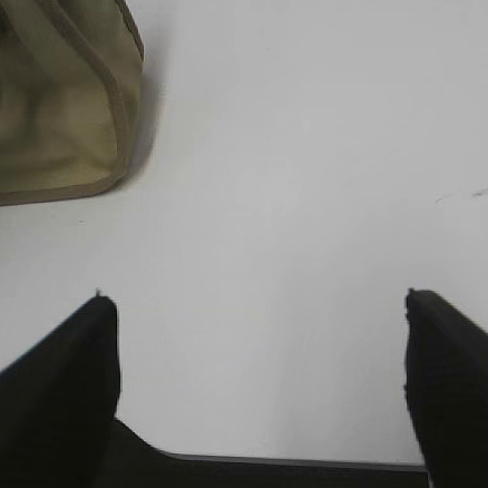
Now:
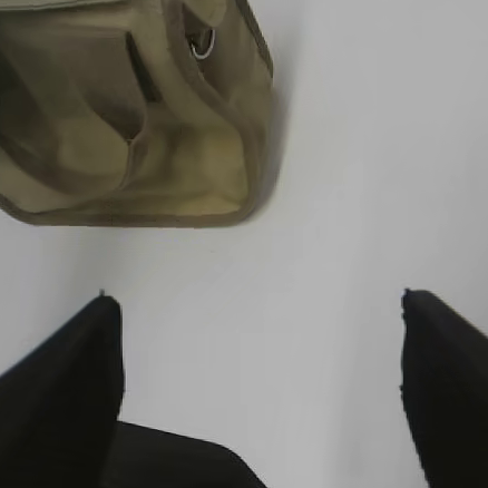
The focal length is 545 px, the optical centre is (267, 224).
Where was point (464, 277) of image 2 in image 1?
[336, 219]
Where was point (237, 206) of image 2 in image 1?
[106, 172]
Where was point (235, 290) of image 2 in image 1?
[104, 255]
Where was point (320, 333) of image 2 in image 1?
[196, 285]
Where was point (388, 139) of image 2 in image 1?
[258, 109]
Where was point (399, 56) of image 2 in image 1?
[265, 42]
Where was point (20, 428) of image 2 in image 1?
on the gripper
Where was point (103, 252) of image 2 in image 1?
out of view
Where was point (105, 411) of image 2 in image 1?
on the gripper
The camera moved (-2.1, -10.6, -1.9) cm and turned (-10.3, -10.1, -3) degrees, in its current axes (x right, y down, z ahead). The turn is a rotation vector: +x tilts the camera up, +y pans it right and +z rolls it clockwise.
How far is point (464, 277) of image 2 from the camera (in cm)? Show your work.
Match in image 1: (336, 219)
Lens distortion: small
Without the rotation = (336, 219) rotated by (10.3, 10.1, 3) degrees = (442, 124)
Disparity in y = 124 - 277 = -153 px
Pixels from centre = 124 - 224 = -100 px
Depth = (focal length × move down - pixels from centre × move ahead) / disparity = (545 × (-10.6) - (-100) × (-1.9)) / (-153) = (-5777 - 190) / (-153) = -5967 / (-153) = 39.0 cm
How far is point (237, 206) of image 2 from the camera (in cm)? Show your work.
Match in image 1: (106, 172)
Lens distortion: small
Without the rotation = (106, 172) rotated by (10.3, 10.1, 3) degrees = (208, 68)
Disparity in y = 68 - 206 = -138 px
Pixels from centre = 68 - 224 = -156 px
Depth = (focal length × move down - pixels from centre × move ahead) / disparity = (545 × (-10.6) - (-156) × (-1.9)) / (-138) = (-5777 - 296.4) / (-138) = -6073.4 / (-138) = 44.0 cm
